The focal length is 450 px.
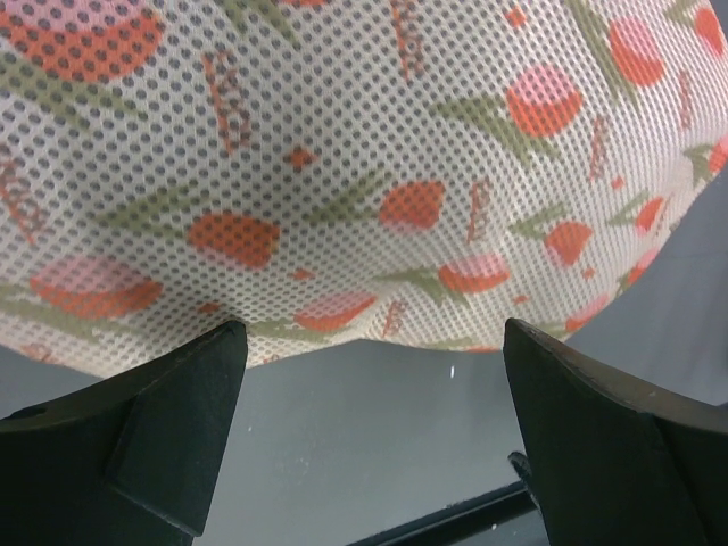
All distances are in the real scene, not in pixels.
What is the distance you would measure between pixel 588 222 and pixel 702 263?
0.26 meters

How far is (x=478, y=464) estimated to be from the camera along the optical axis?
1.024 ft

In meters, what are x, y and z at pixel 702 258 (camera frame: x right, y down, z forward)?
(0.263, -0.012, 0.347)

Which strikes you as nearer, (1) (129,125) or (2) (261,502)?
(1) (129,125)

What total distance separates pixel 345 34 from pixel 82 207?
0.253 ft

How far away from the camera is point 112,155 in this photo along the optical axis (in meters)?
0.10

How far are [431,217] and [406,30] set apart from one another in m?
0.05

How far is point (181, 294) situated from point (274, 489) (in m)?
0.15

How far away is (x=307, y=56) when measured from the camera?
0.11m

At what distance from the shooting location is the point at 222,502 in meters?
0.22

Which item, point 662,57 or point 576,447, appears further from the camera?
point 662,57

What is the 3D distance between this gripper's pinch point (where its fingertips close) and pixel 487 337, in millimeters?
64

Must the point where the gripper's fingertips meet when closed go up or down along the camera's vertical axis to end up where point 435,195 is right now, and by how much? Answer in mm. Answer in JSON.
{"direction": "up", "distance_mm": 43}

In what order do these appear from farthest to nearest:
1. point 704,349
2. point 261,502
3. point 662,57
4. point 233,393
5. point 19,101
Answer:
point 704,349, point 261,502, point 662,57, point 233,393, point 19,101

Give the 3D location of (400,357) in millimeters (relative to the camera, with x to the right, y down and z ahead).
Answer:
(17, 45, 240)

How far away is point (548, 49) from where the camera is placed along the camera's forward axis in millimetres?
137

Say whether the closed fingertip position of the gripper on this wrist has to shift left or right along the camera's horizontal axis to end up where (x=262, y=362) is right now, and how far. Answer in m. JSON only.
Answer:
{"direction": "left", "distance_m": 0.040}

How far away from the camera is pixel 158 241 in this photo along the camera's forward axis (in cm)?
11.5

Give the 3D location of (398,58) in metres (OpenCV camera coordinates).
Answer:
(0.008, -0.058, 0.118)

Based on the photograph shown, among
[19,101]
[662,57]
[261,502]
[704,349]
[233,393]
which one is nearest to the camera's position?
[19,101]

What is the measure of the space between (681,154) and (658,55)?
0.137 ft

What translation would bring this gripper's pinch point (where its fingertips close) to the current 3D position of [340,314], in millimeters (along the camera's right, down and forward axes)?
(-11, -5, 6)

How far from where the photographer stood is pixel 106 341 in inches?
5.05

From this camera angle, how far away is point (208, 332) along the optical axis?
129mm

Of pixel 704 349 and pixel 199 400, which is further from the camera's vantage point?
pixel 704 349

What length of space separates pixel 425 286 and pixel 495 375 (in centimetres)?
14.9

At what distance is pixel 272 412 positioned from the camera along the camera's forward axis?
8.47 inches
